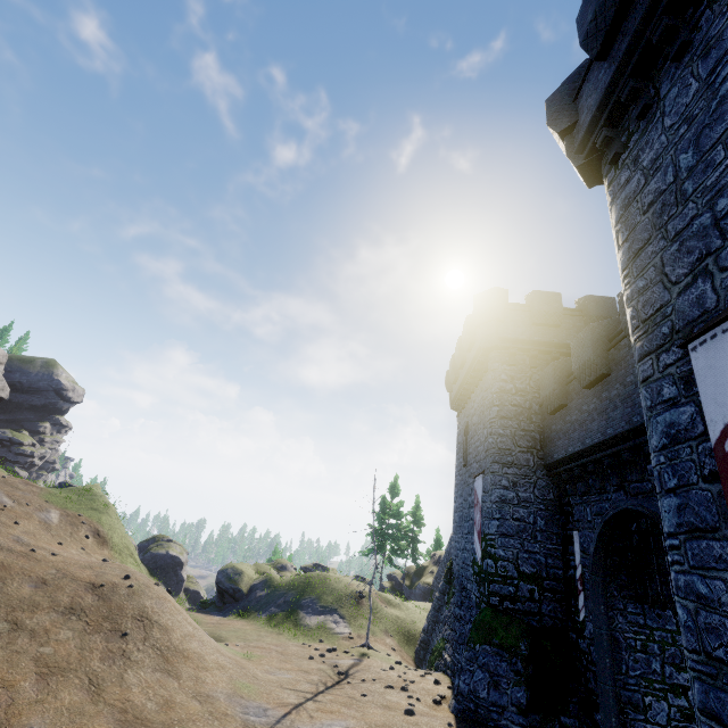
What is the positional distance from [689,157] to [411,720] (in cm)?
1520

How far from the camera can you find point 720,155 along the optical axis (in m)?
5.32

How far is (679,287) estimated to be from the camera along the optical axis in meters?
5.84

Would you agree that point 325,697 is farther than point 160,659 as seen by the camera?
Yes

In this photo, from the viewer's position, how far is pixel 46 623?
1037 centimetres

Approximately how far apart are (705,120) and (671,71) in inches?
72.9

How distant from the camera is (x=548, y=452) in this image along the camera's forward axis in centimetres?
1547

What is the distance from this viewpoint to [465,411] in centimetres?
2367

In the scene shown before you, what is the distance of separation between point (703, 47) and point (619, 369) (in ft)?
25.3

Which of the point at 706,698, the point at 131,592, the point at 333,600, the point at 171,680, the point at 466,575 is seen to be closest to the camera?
the point at 706,698

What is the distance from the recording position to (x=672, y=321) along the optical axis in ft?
19.4

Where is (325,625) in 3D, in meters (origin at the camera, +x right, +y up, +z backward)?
(-2.23, -15.30, -21.33)

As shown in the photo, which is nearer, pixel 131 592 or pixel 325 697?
pixel 325 697

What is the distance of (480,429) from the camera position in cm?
1881

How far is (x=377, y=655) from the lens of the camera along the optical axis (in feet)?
59.2

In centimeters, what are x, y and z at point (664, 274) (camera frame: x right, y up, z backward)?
(514, 153, -622)

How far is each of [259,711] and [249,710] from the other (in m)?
0.29

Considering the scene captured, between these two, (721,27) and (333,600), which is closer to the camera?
(721,27)

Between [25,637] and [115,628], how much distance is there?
2.22 m

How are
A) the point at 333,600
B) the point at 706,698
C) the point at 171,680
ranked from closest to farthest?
the point at 706,698
the point at 171,680
the point at 333,600

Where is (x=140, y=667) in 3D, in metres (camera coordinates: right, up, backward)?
(-6.37, -8.63, -10.37)

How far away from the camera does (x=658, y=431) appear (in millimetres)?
5957

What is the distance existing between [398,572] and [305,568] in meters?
17.5
